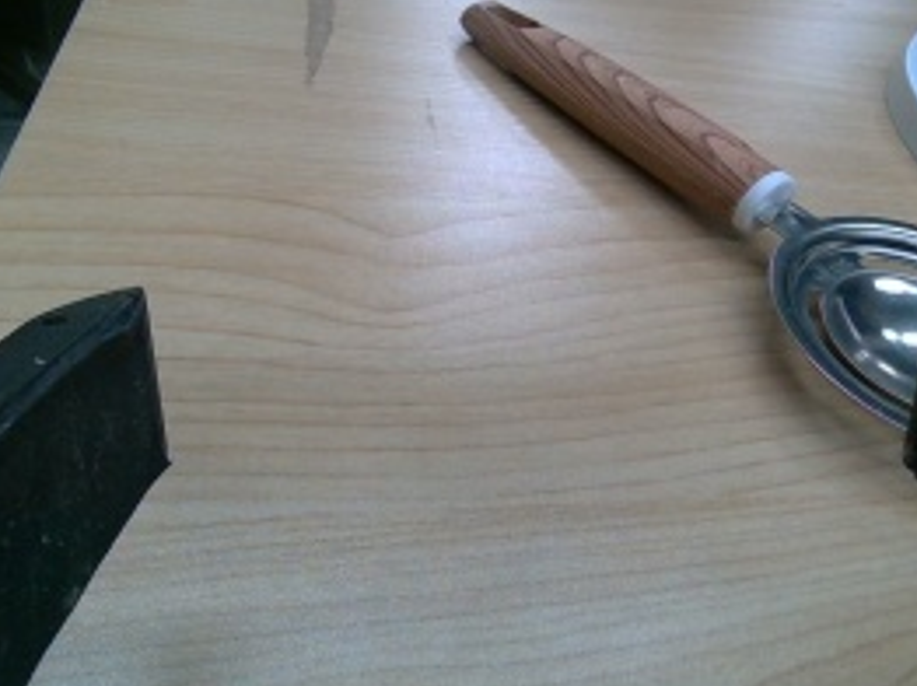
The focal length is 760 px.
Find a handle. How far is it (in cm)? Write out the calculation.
Position in the image: (670, 138)
Opposite edges: (606, 138), (642, 83)
Size in pixels = sqrt((642 - 606)**2 + (138 - 83)**2) = 66 px
Real size ~ 1.8 cm
Depth = focal length * real size / size in pixels = 760 * 1.8 / 66 = 20.7 cm
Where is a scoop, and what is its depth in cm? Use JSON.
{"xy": [866, 271], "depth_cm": 17.9}
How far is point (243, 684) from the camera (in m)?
0.109
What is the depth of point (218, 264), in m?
0.167
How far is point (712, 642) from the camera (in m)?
0.123
